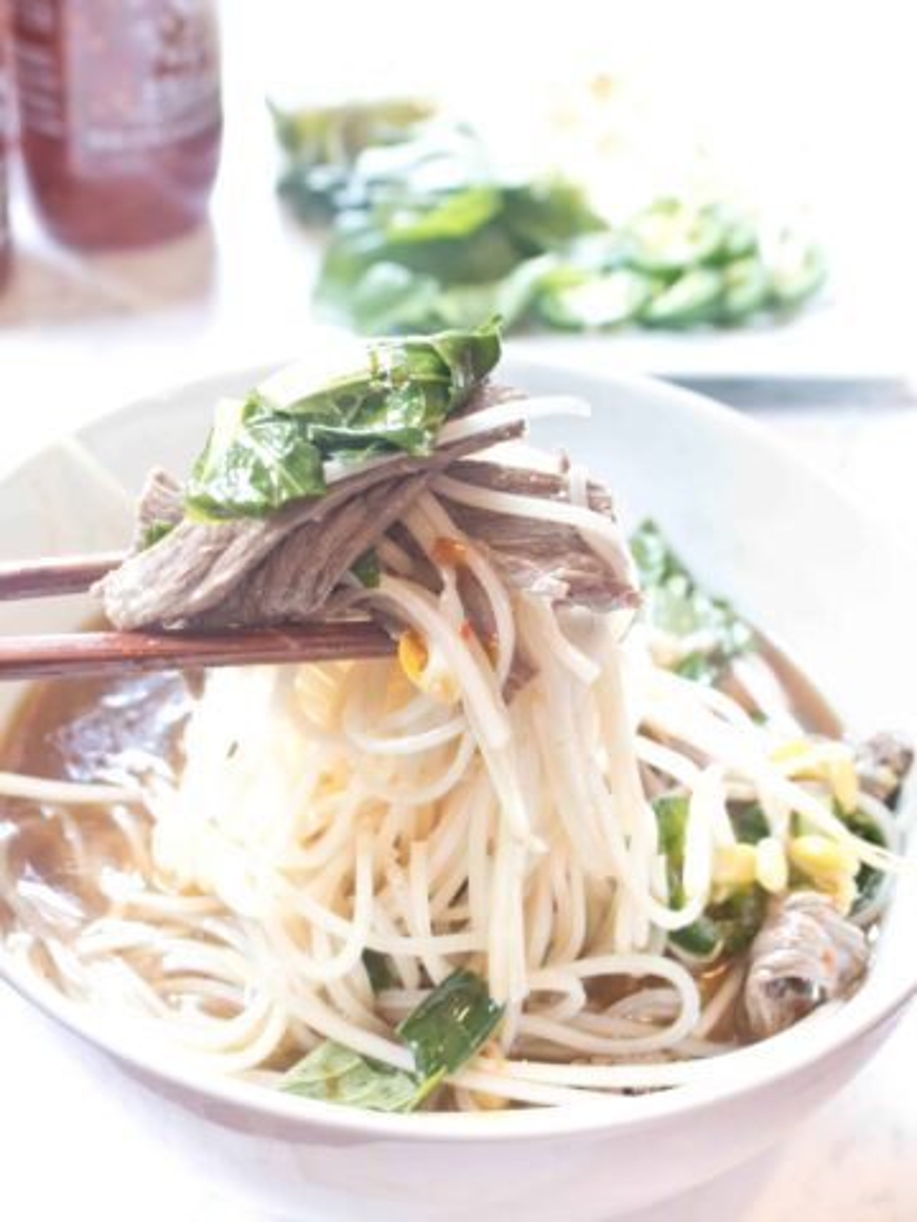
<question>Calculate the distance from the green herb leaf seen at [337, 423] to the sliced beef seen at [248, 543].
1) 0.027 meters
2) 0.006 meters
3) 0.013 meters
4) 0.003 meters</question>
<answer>1) 0.027 meters</answer>
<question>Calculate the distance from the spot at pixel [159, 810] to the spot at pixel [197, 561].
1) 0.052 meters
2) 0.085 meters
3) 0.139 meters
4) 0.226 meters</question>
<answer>2) 0.085 meters</answer>
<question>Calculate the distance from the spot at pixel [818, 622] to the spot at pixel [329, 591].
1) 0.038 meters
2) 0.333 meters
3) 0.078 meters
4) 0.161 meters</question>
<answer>4) 0.161 meters</answer>
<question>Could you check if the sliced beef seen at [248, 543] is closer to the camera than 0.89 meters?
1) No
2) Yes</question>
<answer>2) Yes</answer>
